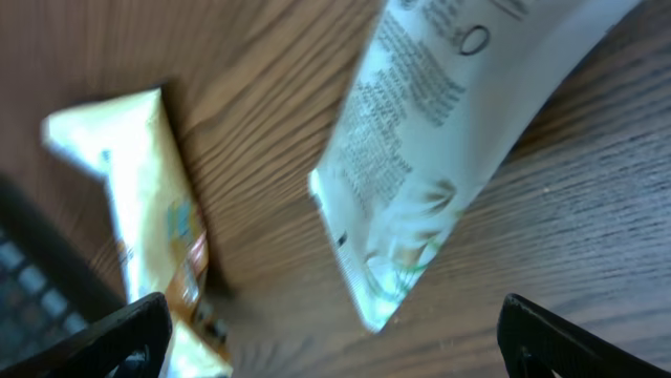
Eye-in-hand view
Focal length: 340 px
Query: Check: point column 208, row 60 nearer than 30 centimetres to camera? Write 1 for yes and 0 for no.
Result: 1
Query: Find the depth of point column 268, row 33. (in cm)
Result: It's 14.5 centimetres away.
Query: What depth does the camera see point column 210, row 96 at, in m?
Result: I'd estimate 0.179 metres.
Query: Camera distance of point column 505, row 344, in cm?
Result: It's about 9.1 centimetres away.
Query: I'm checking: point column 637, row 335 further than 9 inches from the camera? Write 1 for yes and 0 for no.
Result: 0
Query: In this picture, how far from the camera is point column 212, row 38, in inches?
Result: 6.3 inches from the camera.
